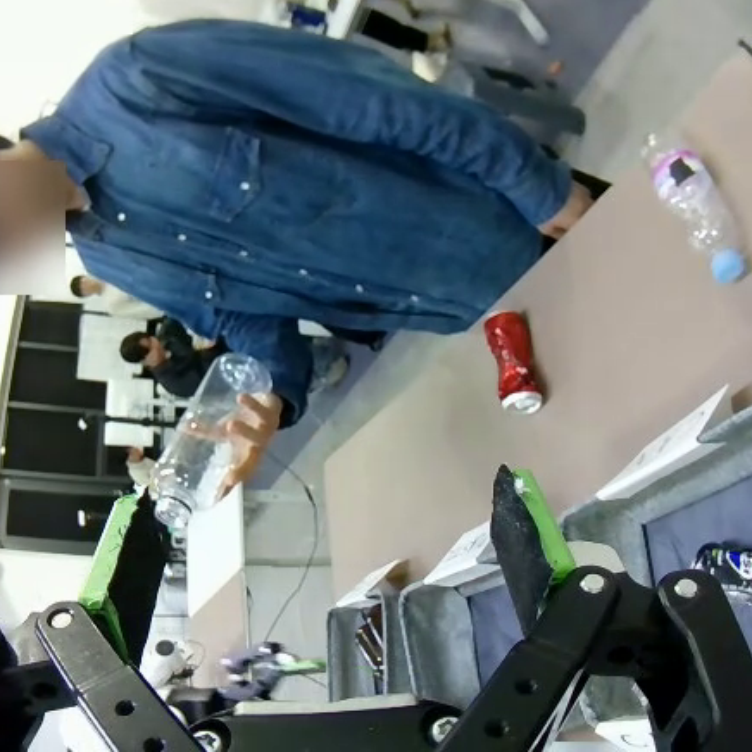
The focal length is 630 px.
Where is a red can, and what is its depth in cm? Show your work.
Position in the image: (509, 361)
Edges: (502, 311), (524, 412)
Size in pixels = √((524 − 502)² + (412 − 311)²) = 103 px
Real size ≈ 13.3 cm
Distance = focal length × real size ÷ size in pixels = 630 × 13.3 ÷ 103 = 81.3 cm
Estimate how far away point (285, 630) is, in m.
2.66
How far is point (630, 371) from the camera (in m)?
0.61
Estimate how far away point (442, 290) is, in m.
0.92
